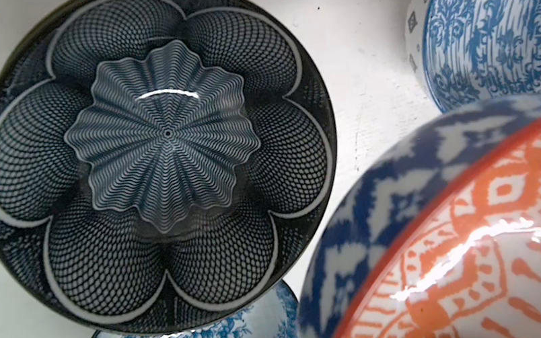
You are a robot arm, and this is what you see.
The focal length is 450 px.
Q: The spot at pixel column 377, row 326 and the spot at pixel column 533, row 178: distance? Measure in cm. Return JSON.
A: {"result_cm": 6.3}
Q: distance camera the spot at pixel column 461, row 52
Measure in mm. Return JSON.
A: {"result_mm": 292}
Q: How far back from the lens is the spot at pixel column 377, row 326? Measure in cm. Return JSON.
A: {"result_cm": 14.2}
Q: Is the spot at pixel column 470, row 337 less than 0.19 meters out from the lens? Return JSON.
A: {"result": true}
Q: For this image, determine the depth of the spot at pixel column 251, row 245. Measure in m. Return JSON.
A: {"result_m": 0.191}
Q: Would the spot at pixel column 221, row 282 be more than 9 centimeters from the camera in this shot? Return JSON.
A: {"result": true}
